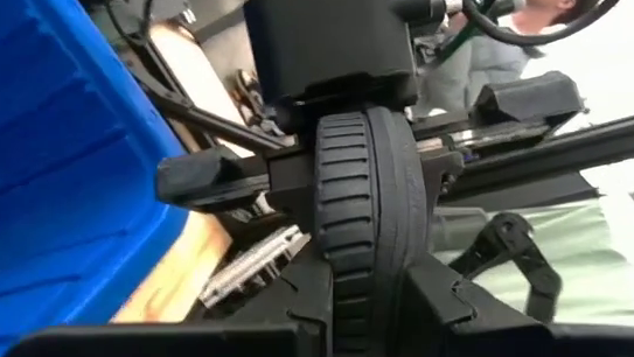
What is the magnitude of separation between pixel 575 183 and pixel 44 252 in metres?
3.150

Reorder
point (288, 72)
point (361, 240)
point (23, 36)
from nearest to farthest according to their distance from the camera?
1. point (361, 240)
2. point (288, 72)
3. point (23, 36)

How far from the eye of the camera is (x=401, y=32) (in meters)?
0.112

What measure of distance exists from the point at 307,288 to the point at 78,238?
0.613ft

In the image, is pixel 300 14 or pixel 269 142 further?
pixel 269 142

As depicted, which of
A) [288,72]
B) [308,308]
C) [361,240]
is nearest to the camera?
[308,308]

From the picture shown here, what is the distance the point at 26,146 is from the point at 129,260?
11.7cm

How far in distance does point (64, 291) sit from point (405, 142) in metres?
0.160

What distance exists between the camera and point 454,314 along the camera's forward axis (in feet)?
0.197

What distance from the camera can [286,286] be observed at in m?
0.070

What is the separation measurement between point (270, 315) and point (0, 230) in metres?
0.295

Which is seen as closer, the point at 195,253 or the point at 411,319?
the point at 411,319

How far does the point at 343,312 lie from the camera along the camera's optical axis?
8.4cm

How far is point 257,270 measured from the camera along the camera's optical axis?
0.532 m

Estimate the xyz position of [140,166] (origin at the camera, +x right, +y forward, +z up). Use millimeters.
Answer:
(-99, 216, 7)

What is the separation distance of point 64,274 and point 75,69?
10.2 cm

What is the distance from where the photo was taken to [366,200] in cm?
8.9

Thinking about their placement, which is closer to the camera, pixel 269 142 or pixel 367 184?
pixel 367 184

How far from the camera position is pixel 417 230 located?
8.7 centimetres

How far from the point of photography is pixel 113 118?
20.6cm

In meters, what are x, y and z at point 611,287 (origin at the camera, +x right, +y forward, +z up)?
(1.652, 2.033, -0.612)

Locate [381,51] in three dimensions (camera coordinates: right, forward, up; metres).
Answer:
(0.019, 0.110, 0.037)

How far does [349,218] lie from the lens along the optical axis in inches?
3.43
